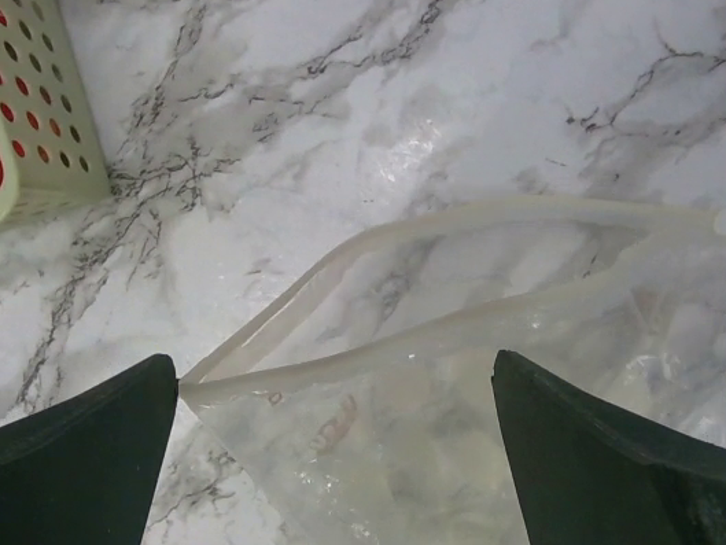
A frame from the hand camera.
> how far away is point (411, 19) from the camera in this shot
264 mm.
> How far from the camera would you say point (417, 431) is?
281 mm.
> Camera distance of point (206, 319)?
287 mm.
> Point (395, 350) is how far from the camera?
279 mm.
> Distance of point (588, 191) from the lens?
263 mm.
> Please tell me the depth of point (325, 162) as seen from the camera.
274 mm.
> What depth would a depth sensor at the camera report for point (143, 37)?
277 mm.
